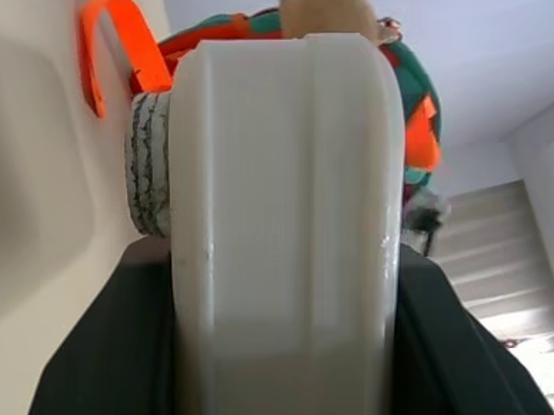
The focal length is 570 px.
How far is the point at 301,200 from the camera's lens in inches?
2.57

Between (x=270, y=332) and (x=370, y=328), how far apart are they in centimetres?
1.1

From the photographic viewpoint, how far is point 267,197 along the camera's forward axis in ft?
0.214

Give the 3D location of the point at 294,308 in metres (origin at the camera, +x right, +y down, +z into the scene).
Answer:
(0.002, 0.012, 0.065)

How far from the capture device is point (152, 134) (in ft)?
0.242

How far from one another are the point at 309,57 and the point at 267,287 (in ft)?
0.091

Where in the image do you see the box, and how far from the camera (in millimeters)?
(283, 227), 65 millimeters

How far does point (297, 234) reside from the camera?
0.065 meters

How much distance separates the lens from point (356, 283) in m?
0.065

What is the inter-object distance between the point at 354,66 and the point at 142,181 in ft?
0.102

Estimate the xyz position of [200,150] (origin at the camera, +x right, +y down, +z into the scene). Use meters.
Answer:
(-0.009, -0.007, 0.065)

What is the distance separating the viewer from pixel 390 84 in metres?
0.069

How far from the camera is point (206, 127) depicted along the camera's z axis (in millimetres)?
65

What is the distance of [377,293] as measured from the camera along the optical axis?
2.58 inches

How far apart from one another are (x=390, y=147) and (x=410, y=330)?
2.1 cm
